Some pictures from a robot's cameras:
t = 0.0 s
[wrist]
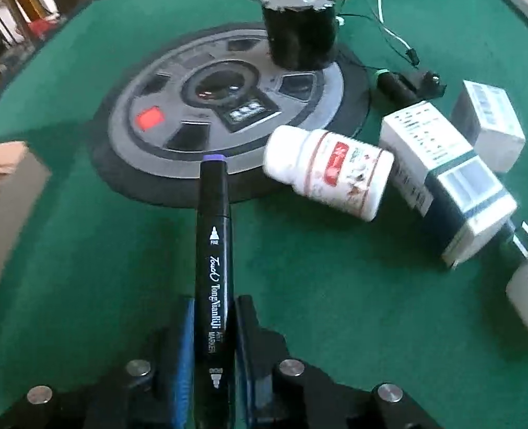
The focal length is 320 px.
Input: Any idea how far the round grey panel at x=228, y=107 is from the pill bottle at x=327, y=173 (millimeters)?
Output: 112mm
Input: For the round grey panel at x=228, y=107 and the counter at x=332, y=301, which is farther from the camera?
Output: the round grey panel
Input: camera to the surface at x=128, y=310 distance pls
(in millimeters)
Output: 157mm
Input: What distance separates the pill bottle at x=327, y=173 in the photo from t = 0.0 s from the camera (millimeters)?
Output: 151mm
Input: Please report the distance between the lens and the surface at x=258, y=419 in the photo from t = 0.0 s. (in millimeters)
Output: 64mm
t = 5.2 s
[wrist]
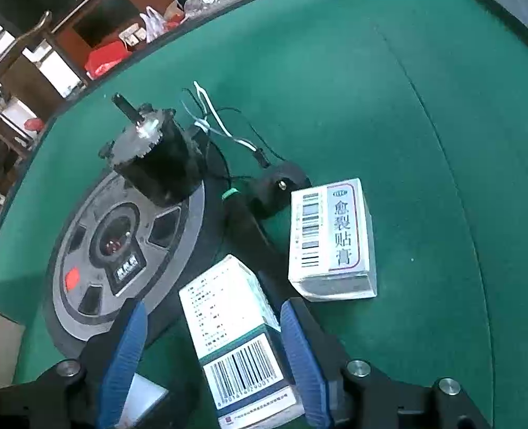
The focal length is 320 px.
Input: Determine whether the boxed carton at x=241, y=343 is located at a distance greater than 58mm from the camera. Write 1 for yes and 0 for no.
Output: 1
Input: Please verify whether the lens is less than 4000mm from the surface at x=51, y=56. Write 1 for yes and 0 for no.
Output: 1
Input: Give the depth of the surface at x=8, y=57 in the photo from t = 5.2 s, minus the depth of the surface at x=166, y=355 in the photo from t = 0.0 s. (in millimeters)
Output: 573mm
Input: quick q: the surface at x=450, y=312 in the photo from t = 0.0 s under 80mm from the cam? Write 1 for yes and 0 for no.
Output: 0
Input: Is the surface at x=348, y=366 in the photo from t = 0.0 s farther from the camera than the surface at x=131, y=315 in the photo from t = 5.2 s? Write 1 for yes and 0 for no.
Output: 1
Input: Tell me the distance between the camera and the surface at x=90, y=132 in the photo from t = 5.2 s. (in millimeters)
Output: 438mm
